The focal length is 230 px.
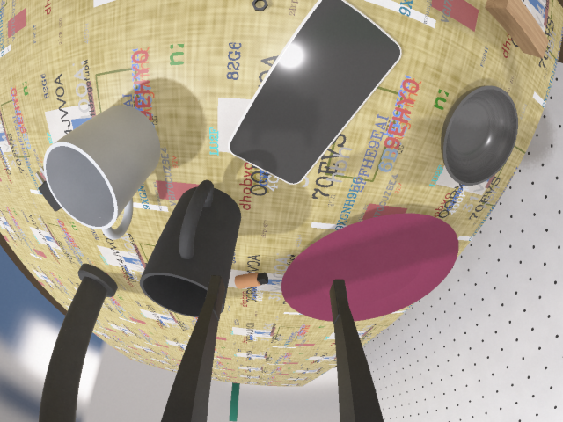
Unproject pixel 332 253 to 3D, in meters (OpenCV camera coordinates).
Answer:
(0.058, 0.049, 0.262)

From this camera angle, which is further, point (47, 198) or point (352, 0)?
point (47, 198)

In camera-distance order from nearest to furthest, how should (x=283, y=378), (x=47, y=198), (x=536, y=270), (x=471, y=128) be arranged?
(x=471, y=128), (x=47, y=198), (x=536, y=270), (x=283, y=378)

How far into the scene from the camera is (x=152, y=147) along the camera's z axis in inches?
6.87

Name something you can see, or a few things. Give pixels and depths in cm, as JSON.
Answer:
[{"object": "bowl", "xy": [478, 134], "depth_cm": 16.4}, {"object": "plate", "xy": [372, 265], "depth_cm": 29.0}, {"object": "plug", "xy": [251, 280], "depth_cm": 29.4}, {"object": "mug", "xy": [116, 157], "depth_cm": 13.0}, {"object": "nut", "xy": [259, 9], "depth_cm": 11.6}, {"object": "phone", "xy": [313, 90], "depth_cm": 15.2}]

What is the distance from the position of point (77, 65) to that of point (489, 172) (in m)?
0.41

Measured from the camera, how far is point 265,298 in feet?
1.16

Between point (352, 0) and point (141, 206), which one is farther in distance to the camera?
point (141, 206)

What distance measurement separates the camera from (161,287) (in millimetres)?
183

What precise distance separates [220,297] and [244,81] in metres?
0.15

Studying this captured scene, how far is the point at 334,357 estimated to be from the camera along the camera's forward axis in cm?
61.4

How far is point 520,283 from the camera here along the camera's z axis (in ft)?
0.95

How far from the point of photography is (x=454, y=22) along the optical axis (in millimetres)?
106

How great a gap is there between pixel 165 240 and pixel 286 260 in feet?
0.53

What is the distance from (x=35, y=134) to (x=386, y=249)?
47.1 centimetres

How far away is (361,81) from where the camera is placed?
0.475 ft

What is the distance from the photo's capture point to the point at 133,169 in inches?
5.87

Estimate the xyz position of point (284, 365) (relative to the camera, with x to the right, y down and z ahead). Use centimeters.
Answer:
(1.1, 52.7, 67.9)
